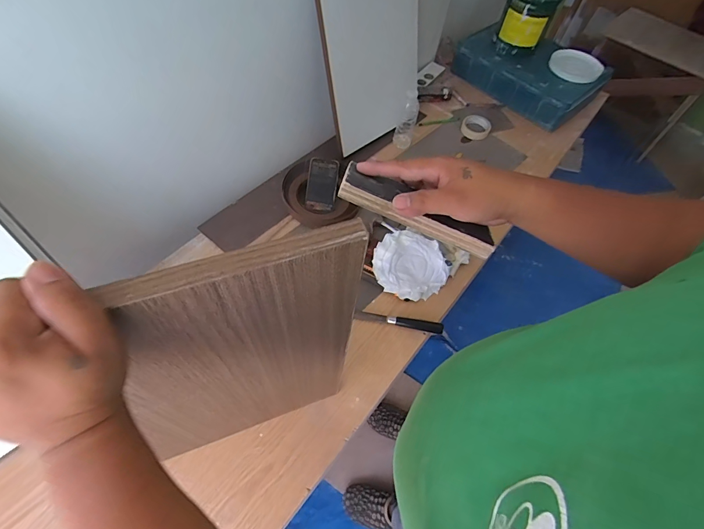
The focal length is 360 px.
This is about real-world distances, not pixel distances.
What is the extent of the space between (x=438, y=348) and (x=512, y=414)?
126.3 centimetres

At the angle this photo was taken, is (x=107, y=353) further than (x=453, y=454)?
No

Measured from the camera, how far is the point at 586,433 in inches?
7.99

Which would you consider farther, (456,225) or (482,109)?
(482,109)

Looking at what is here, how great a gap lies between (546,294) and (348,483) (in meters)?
1.049

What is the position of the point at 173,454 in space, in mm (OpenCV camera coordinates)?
(-320, 341, 650)

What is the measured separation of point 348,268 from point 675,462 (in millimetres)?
232

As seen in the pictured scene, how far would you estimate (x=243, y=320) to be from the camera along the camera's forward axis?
329 millimetres

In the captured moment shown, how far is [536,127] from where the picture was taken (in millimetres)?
1283

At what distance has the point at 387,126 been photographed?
1644 millimetres

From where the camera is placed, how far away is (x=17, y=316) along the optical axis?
0.210 meters

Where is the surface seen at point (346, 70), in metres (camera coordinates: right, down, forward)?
(-0.021, -0.750, 1.405)

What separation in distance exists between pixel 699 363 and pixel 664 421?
0.034m

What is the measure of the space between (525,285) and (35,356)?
5.074ft

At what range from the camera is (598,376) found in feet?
0.713

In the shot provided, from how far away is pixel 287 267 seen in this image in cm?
28.3

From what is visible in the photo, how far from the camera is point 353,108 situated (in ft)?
5.288

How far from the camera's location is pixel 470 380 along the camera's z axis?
31.8cm

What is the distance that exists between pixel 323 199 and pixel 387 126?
813mm

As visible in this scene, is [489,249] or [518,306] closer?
[489,249]

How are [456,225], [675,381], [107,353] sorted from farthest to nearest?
1. [456,225]
2. [107,353]
3. [675,381]

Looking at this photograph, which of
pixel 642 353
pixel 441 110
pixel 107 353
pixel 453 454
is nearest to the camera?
pixel 642 353

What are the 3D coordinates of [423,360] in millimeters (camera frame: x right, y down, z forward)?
(289, 387, 1457)
